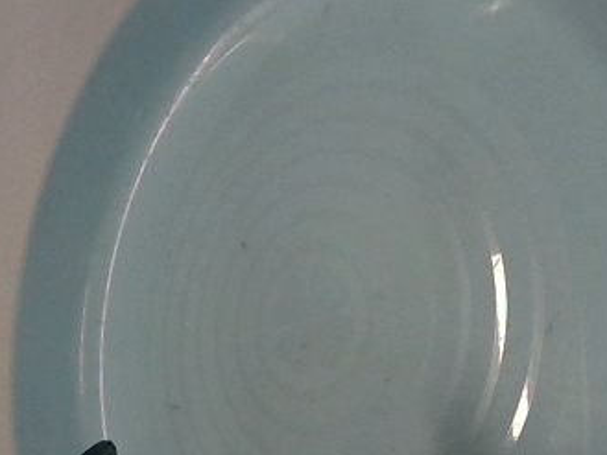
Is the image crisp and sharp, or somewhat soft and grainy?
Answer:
Somewhat soft and grainy
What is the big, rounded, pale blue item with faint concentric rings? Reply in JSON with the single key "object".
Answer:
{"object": "dish"}
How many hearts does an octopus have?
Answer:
Three
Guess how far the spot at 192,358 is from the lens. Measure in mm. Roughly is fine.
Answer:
Roughly 171 millimeters from the viewpoint.
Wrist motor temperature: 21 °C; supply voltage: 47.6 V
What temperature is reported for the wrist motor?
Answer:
The wrist motor temperature is 21 °C.
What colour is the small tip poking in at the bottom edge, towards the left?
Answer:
Black
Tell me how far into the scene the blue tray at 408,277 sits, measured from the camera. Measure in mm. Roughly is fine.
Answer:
That's 131 millimeters.
